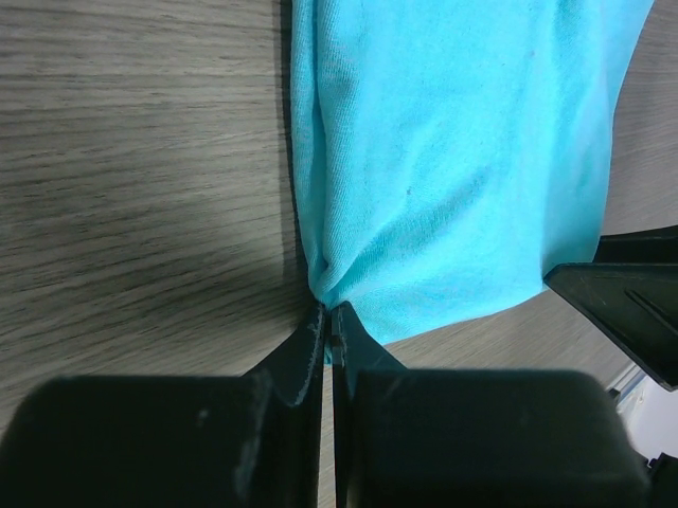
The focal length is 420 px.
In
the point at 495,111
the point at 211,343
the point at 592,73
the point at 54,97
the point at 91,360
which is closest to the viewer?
the point at 54,97

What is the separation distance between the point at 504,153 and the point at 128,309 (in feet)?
0.52

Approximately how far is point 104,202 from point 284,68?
5.8cm

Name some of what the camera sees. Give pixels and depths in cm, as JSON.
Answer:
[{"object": "turquoise t-shirt", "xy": [456, 159], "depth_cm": 16.1}]

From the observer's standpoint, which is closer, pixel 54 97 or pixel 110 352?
pixel 54 97

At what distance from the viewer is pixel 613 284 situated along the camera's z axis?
20.5cm

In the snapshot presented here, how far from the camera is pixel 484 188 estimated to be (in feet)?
0.58

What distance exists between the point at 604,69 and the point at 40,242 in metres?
0.24

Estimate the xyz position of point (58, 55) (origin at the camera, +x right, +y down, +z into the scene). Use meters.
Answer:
(-0.056, -0.040, 0.082)

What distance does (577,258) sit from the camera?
0.23m

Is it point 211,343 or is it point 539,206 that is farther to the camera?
point 539,206

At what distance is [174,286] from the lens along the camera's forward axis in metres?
0.11

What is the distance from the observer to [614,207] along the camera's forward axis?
1.003ft

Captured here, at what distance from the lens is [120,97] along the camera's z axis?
9.1cm

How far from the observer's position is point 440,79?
0.476 ft

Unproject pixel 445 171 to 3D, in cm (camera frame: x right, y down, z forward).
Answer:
(4.1, -3.3, 16.0)

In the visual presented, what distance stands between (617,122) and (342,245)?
0.737 feet

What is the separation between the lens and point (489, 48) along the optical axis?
0.505 ft
